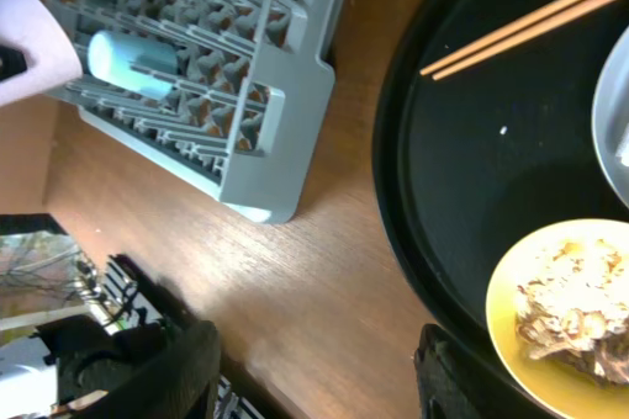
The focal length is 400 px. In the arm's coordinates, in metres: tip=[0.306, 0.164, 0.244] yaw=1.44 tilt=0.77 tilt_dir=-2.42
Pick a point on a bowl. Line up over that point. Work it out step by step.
Bowl: at (566, 390)
Where the gripper would land: (503, 263)
Error right in the image ≈ 0.033 m
Error up in the image ≈ -0.077 m
Image right, in the arm's axes = (cos(yaw), sin(yaw)) = (cos(1.44), sin(1.44)) = (0.130, 0.991)
Image up, in the arm's axes = (-sin(yaw), cos(yaw)) = (-0.991, 0.130)
Move = error right * image right + error up * image up = 0.033 * (0.130, 0.991) + (-0.077) * (-0.991, 0.130) = (0.081, 0.023) m
Goal = tip + move = (0.306, 0.164) + (0.081, 0.023) = (0.387, 0.187) m
Length of the move = sqrt(0.081^2 + 0.023^2) = 0.084 m
Already lined up (within 0.02 m)? 0.084 >= 0.02, so no
